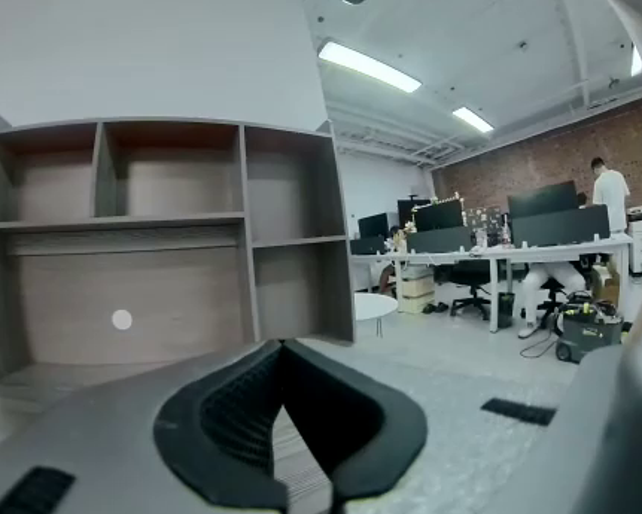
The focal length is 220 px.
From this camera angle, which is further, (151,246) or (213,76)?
(213,76)

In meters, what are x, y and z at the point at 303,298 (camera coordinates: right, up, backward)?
(-0.050, -0.121, -0.652)

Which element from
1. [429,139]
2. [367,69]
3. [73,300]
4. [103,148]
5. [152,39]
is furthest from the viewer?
[429,139]

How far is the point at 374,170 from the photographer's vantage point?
4480 millimetres

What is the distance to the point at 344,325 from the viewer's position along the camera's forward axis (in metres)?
0.610

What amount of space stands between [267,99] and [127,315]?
0.734m

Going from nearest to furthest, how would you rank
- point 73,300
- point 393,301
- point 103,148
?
point 103,148 < point 73,300 < point 393,301

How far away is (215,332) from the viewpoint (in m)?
0.523

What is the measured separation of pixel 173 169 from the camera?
1.510 feet

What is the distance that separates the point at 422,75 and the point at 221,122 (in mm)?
3125

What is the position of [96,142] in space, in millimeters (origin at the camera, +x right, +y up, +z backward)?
(-425, 213, -263)

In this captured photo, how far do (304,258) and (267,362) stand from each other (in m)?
0.555

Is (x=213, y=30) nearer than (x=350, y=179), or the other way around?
(x=213, y=30)

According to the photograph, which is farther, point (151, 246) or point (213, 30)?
point (213, 30)

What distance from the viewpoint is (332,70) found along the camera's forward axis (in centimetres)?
207.1

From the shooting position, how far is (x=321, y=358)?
0.096 m

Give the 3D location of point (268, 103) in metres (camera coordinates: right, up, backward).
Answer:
(-0.148, 0.480, -0.592)

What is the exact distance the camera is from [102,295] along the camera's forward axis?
14.66 inches

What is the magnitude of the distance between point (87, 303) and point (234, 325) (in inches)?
14.62

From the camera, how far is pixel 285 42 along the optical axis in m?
0.623

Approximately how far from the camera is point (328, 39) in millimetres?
1249

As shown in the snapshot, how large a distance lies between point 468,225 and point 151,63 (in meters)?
2.753

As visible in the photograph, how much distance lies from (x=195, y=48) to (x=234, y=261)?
2.259ft
